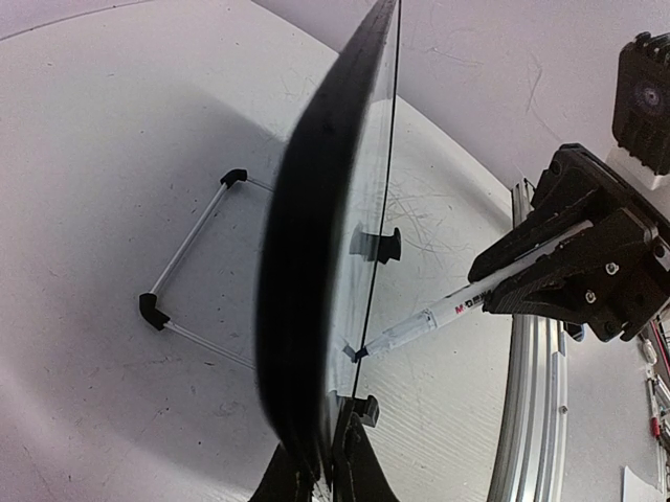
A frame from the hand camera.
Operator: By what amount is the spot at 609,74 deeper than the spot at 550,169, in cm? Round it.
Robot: 27
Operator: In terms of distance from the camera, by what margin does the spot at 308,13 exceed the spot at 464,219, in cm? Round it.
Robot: 15
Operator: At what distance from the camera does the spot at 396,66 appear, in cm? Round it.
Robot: 63
